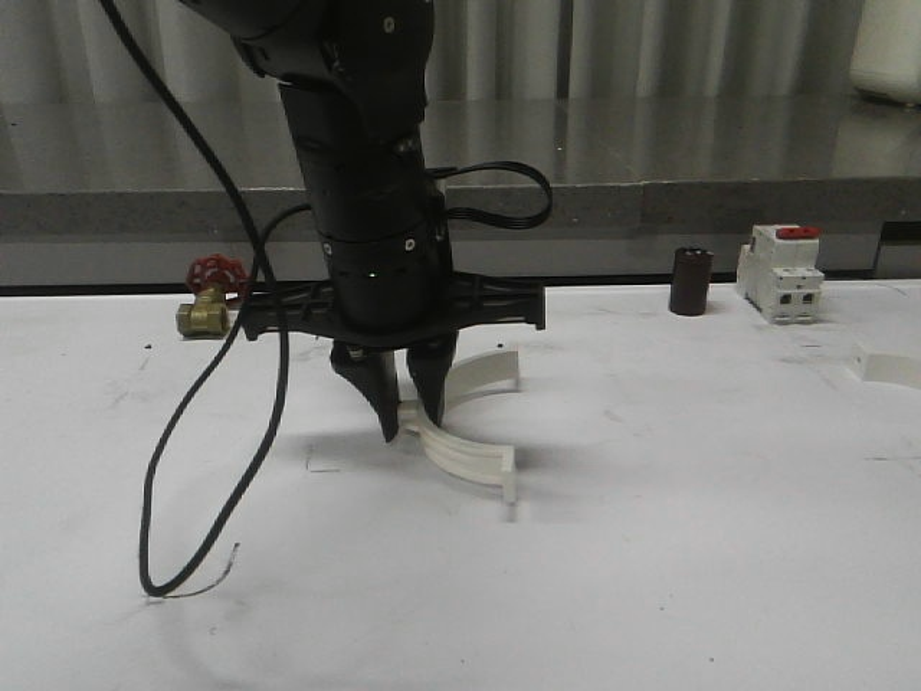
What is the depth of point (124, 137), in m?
1.24
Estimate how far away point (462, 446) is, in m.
0.37
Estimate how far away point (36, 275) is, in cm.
65.7
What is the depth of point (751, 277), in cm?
60.3
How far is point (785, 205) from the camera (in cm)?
62.4
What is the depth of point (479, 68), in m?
1.18
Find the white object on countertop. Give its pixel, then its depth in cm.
(887, 61), 101.3 cm
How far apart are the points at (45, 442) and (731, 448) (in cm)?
41.5
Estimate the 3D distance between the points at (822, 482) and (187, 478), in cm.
35.2
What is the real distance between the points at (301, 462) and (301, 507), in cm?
4.2
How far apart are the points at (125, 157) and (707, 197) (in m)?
1.04
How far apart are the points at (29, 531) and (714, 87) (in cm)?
120.3
